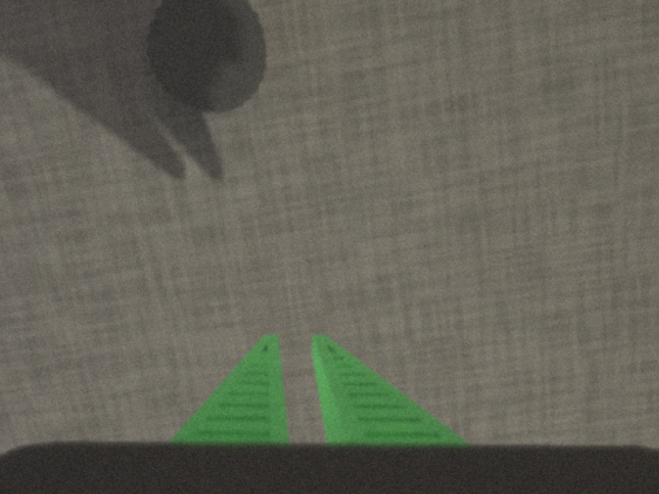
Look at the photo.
find the forward offset of the cap from the fingertips along the approach axis
Report lengths in inches.
1.6 inches
Up-down offset from the TCP line to the cap, per the wrist camera? Report lengths in inches.
Up 3.6 inches
How far should the end effector advance along its axis to be level with the spot at x=563, y=268? Report lengths in inches.
2.3 inches
How far should the hand move laterally to line up with the cap? Report lengths in inches.
Left 1.2 inches
do i go right to grab the spot at x=538, y=269?
Yes
What forward distance along the gripper's axis separates the fingertips from the spot at x=538, y=269? Report lengths in inches.
2.3 inches
In which lateral direction, left or right, does the spot at x=563, y=268 sit relative to the gripper?
Right
